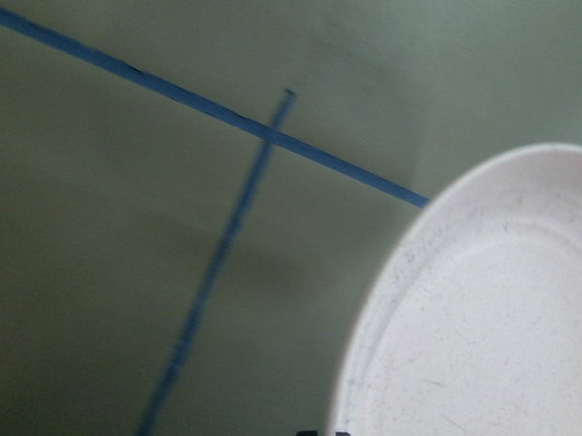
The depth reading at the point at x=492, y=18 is 38cm.
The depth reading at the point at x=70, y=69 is 28cm.
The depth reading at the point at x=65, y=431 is 30cm.
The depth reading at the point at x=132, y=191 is 30cm.
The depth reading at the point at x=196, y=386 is 33cm.
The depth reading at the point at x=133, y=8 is 29cm.
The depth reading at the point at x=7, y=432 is 29cm.
